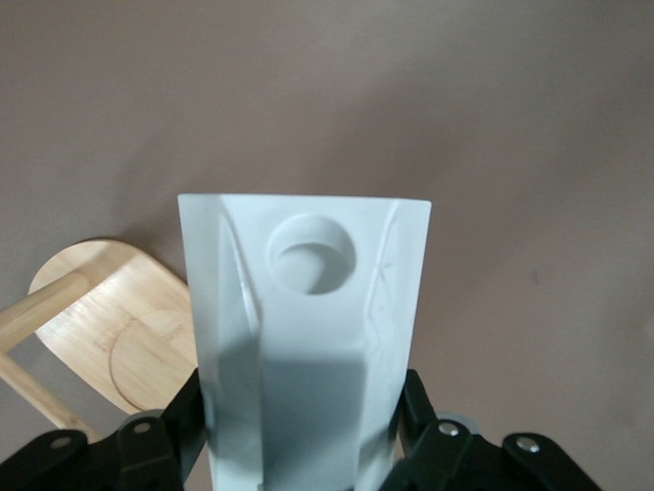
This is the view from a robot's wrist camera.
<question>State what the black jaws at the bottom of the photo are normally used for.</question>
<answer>Gripping and holding objects</answer>
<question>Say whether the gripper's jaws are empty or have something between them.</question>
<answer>The jaws have something between them.</answer>
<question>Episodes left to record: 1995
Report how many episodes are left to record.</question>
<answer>1995 episodes</answer>
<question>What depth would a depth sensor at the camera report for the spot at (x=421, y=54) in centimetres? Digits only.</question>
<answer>40.3</answer>
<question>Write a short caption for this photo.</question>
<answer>Gripper at a white object with a round recess</answer>
